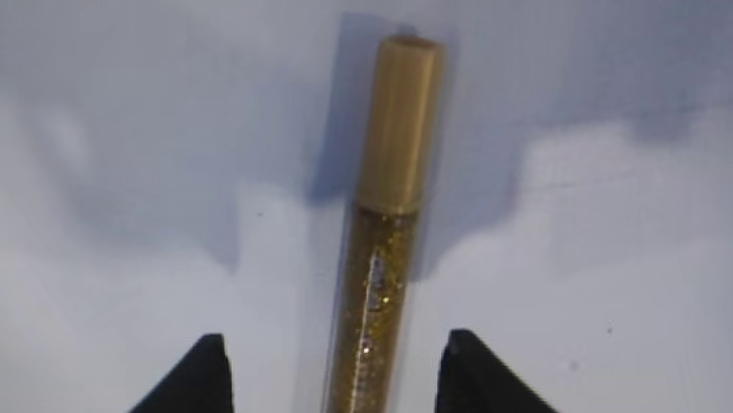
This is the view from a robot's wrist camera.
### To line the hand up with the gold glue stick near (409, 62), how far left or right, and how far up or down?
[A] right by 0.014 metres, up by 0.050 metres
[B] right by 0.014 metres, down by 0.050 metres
A

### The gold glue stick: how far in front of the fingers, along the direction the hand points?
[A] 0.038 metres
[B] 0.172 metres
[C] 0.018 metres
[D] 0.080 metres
C

